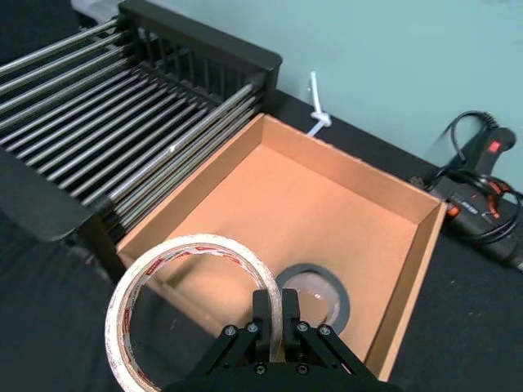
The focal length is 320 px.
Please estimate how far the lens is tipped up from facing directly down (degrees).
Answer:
39
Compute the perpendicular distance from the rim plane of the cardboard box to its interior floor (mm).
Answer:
38
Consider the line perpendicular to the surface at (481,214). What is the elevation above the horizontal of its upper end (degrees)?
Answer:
63
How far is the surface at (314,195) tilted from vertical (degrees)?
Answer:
89
